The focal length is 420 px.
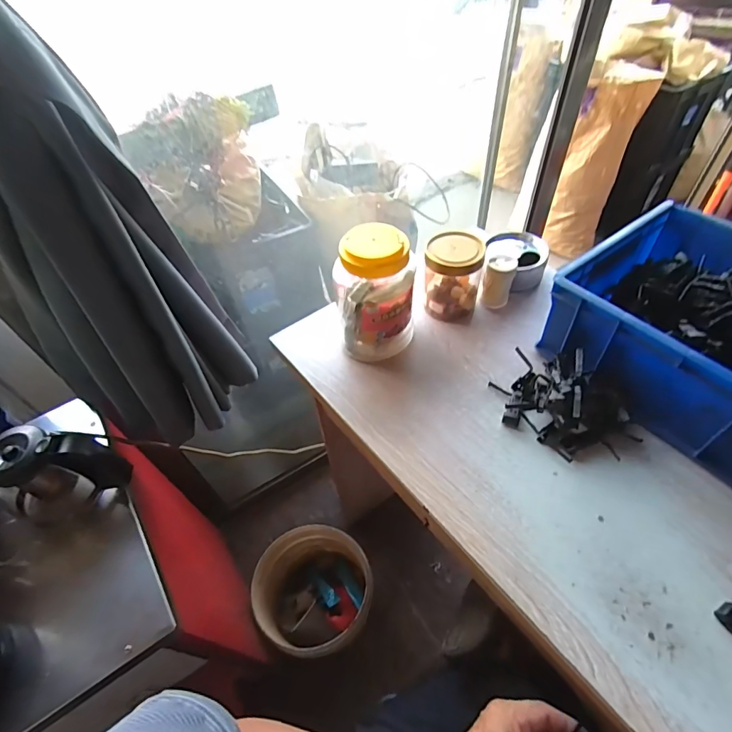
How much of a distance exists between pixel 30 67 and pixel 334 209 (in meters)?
0.836

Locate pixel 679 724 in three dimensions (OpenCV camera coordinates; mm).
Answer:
(264, 302, 325)

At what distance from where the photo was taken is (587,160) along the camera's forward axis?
167.6cm

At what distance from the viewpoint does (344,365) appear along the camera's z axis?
618 millimetres

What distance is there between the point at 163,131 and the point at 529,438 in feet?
2.683

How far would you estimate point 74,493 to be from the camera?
0.550 metres

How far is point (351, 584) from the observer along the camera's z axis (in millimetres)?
1064

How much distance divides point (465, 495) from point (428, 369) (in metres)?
0.204

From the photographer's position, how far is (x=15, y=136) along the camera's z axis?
15.46 inches

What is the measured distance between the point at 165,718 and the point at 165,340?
418mm

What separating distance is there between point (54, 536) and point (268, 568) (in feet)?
1.632

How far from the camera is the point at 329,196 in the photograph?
120.0 centimetres

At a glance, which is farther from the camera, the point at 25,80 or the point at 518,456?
the point at 518,456

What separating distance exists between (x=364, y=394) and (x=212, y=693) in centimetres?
71.5

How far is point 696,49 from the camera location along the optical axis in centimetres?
161.6

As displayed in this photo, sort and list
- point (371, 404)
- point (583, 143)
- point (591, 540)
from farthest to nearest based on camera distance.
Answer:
point (583, 143), point (371, 404), point (591, 540)

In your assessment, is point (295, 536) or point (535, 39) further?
point (535, 39)

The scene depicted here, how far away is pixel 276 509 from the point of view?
1271 millimetres

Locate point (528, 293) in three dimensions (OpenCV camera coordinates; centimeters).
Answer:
(26.8, -11.5, 69.7)

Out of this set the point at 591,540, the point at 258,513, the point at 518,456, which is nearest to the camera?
the point at 591,540

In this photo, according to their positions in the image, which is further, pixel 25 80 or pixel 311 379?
pixel 311 379

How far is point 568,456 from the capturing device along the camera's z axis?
48.7 cm

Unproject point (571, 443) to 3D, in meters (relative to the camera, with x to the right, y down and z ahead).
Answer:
(0.250, 0.096, 0.497)
